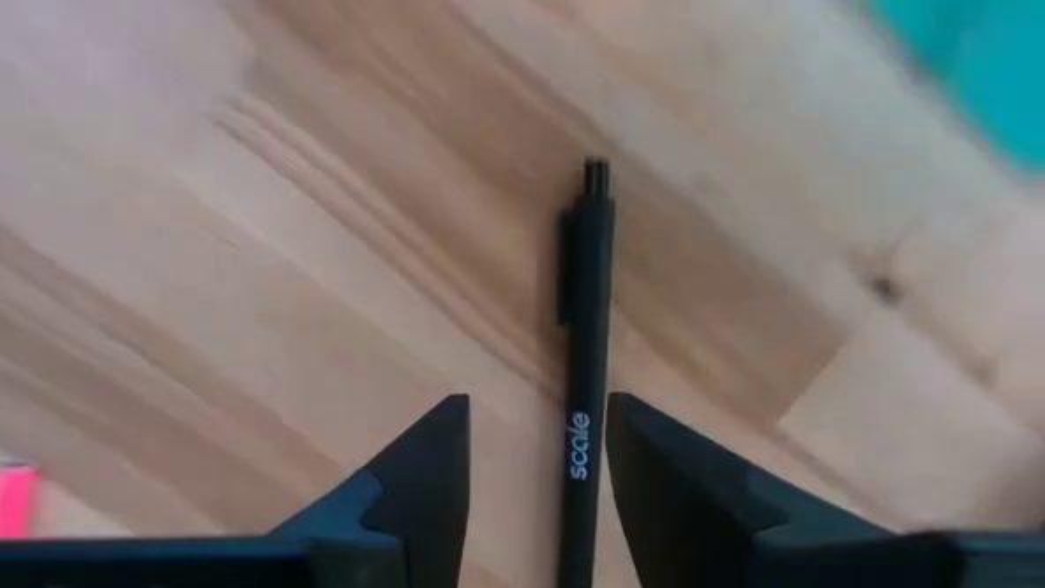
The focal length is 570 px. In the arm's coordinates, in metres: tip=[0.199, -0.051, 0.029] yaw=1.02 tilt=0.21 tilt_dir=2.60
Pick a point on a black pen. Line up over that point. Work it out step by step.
Black pen: at (588, 221)
Where the gripper would land: (531, 360)
Offset right in the image ≈ 0.014 m
Offset up in the image ≈ 0.037 m
Image right, in the arm's axes = (cos(yaw), sin(yaw)) = (cos(1.02), sin(1.02)) = (0.523, 0.852)
Image up, in the arm's axes = (-sin(yaw), cos(yaw)) = (-0.852, 0.523)
Move = offset right × image right + offset up × image up = 0.014 × (0.523, 0.852) + 0.037 × (-0.852, 0.523) = (-0.024, 0.031) m
Goal = tip + move = (0.199, -0.051) + (-0.024, 0.031) = (0.175, -0.020) m
Length of the move = √((-0.024)² + 0.031²) = 0.039 m
Lined up already (within 0.02 m)? 0.039 ≥ 0.02, so no
